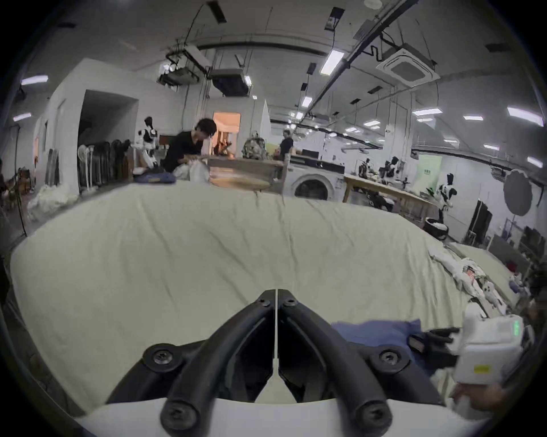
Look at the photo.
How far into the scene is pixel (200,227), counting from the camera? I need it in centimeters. Roughly 46 centimeters from the viewpoint.
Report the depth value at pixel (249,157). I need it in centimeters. The camera is 165 centimeters from pixel (249,157).
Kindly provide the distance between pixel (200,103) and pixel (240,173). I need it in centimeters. I'd say 541 centimeters.
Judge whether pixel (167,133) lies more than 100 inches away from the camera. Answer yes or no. yes
